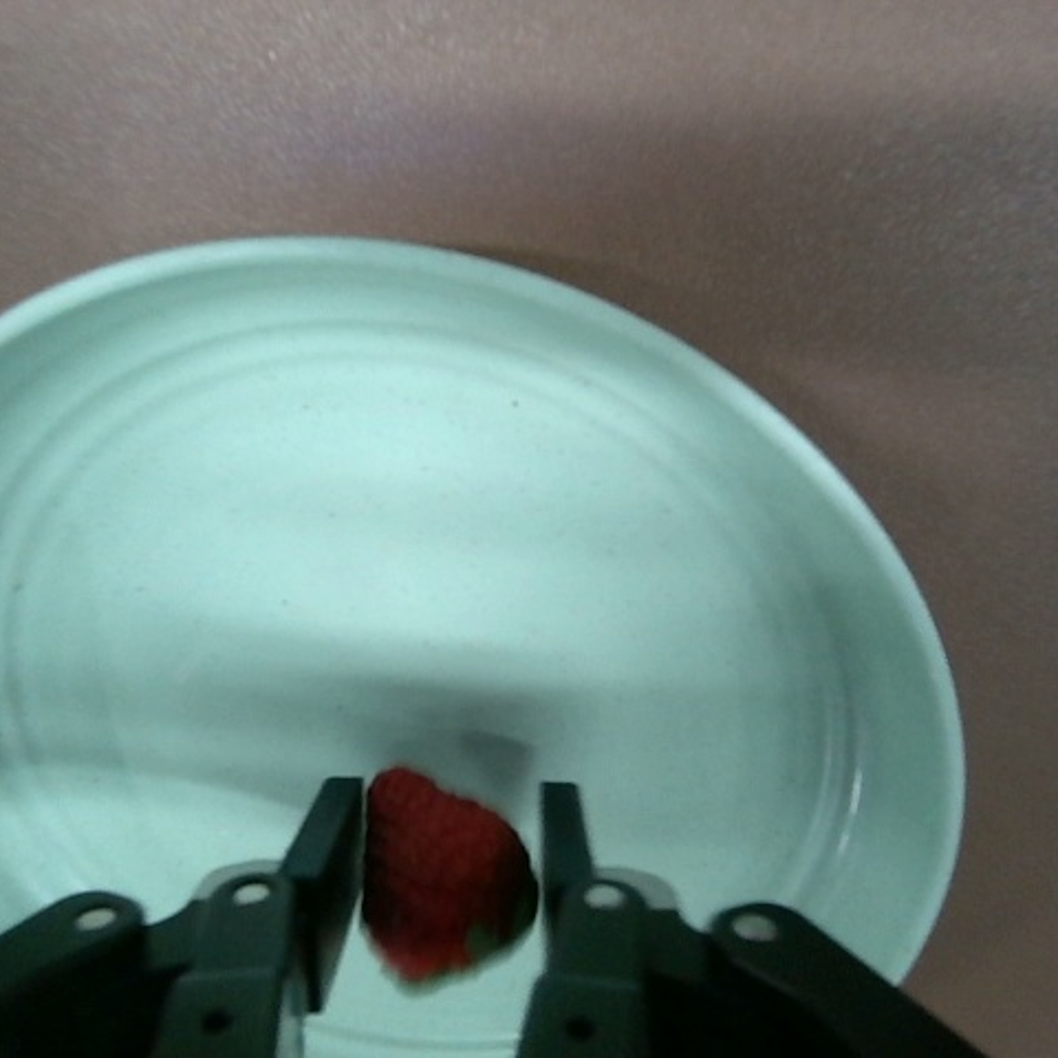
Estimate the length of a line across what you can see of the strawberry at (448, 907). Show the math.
Physical span ~ 2.8 cm
Edges: (446, 972), (453, 794)
Span in pixels = sqrt((453 - 446)**2 + (972 - 794)**2) = 178 px
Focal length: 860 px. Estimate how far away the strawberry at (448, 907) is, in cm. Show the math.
Distance from the camera = focal length * physical span / span in pixels = 860 * 2.8 / 178 = 13.5 cm
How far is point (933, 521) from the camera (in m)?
0.141
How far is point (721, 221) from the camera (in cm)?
12.6
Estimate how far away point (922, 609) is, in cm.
11.9
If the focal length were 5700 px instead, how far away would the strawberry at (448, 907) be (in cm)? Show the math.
Distance from the camera = focal length * physical span / span in pixels = 5700 * 2.8 / 178 = 89.7 cm
